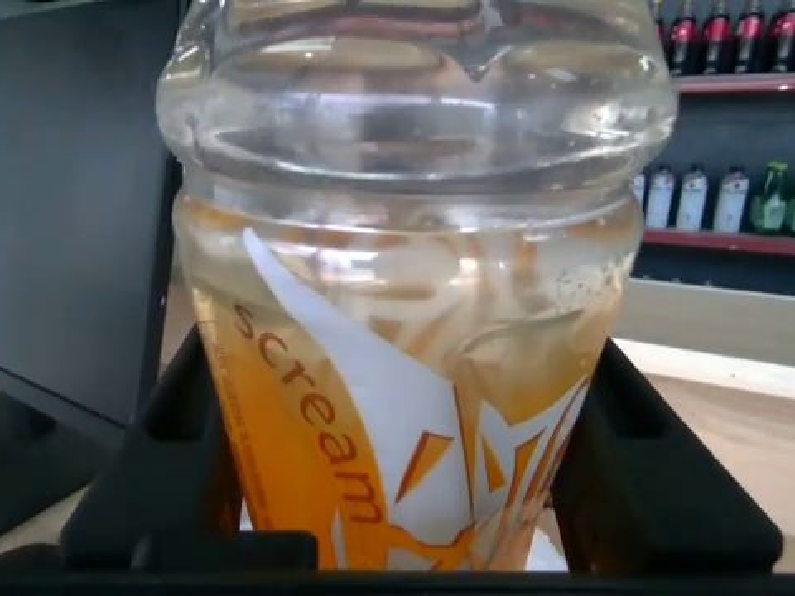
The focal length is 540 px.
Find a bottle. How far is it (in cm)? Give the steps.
Pixel: (727, 216)
Edge pixels: (724, 232), (740, 167)
Span in pixels = sqrt((740 - 724)^2 + (232 - 167)^2) = 67 px
True span ≈ 19.0 cm
Distance = focal length * true span / span in pixels = 540 * 19.0 / 67 = 153.1 cm
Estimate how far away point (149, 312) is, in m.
0.312
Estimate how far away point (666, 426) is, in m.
0.081
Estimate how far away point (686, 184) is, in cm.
162.2
